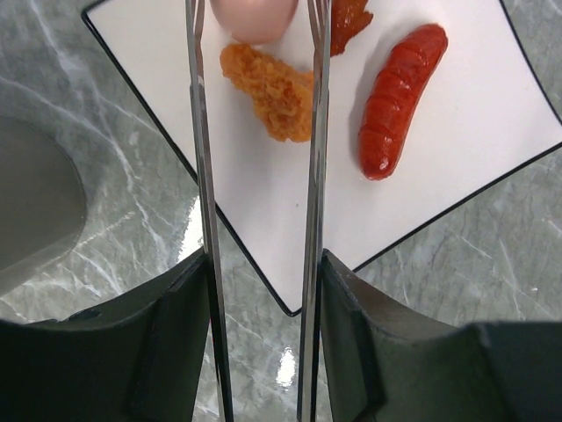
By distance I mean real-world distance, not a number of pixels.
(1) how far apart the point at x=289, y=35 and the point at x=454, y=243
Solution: approx 18.4 cm
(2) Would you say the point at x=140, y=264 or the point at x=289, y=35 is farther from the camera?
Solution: I think the point at x=140, y=264.
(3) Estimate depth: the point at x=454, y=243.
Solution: The camera is 25.2 cm from the point at x=454, y=243.
